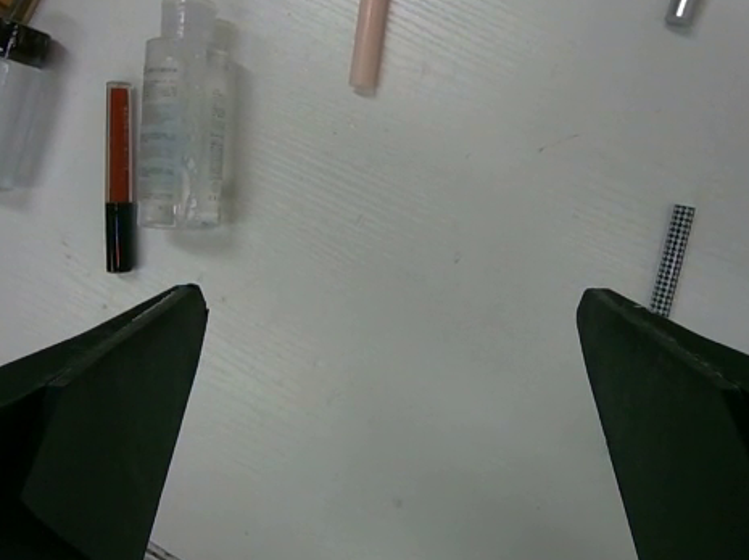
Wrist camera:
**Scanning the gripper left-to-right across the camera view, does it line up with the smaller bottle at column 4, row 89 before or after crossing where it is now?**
Before.

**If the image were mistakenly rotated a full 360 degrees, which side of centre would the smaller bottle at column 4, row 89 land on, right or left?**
Left.

